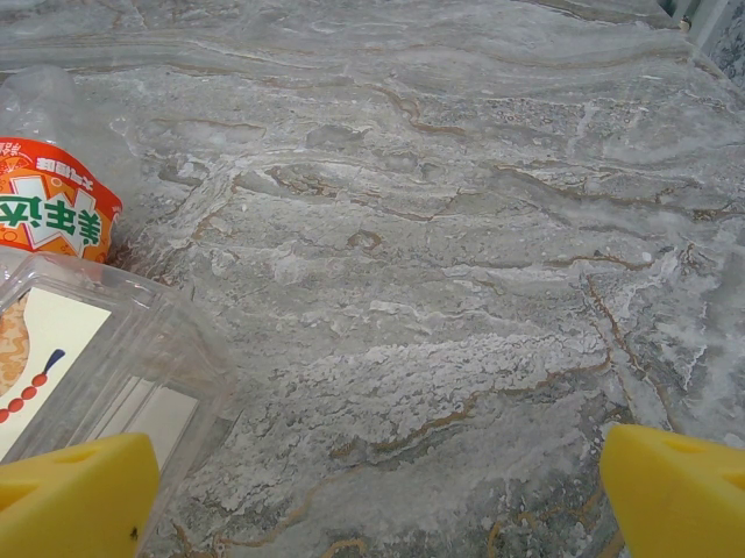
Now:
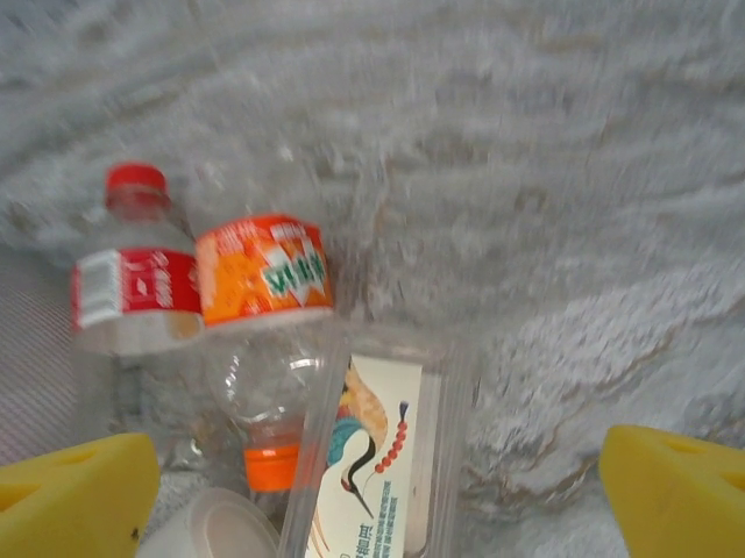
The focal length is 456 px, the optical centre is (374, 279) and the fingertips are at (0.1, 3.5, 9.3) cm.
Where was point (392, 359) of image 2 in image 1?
[80, 298]
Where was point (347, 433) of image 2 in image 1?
out of view
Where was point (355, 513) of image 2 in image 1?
out of view
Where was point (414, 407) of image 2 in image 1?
[71, 359]
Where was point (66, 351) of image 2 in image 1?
out of view
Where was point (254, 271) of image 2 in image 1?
out of view
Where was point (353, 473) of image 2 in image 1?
out of view
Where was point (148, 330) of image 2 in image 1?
out of view
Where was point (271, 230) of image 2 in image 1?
[39, 160]
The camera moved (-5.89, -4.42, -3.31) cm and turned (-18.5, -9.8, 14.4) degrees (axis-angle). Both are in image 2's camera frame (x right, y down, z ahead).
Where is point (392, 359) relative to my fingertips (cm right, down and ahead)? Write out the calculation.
Match in image 1: (80, 298)
Lens distortion: small
Corrected for the turn = (80, 298) rotated by (18.5, 9.8, -14.4) degrees = (172, 213)
Parallax in x = 172 - 392 = -220 px
Pixels from centre = 172 - 374 = -202 px
Depth = (focal length * move right - pixels from centre * move ahead) / parallax = (456 * (-5.89) - (-202) * (-3.31)) / (-220) = (-2685.84 - 668.62) / (-220) = -3354.46 / (-220) = 15.2 cm
Right of the camera = (x - centre x) * depth / focal length = (392 - 374) * 15.2 / 456 = 0.6 cm
Down from the camera = (y - centre y) * depth / focal length = (359 - 279) * 15.2 / 456 = 2.7 cm
Offset = (right, down, depth) - fingertips = (0.6, 2.7, 15.2) - (0.1, 3.5, 9.3) = (0.5, -0.8, 5.9) cm
Between the fingers? no
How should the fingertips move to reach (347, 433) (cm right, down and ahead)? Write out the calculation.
Match in image 1: out of view, so can't triangulate
Estimated depth ≈ 15.1 cm
Right of the camera = (x - centre x) * depth / focal length = (347 - 374) * 15.1 / 456 = -0.9 cm
Down from the camera = (y - centre y) * depth / focal length = (433 - 279) * 15.1 / 456 = 5.1 cm
Offset = (right, down, depth) - fingertips = (-0.9, 5.1, 15.1) - (0.1, 3.5, 9.3) = (-1.0, 1.6, 5.8) cm
Between the fingers? no
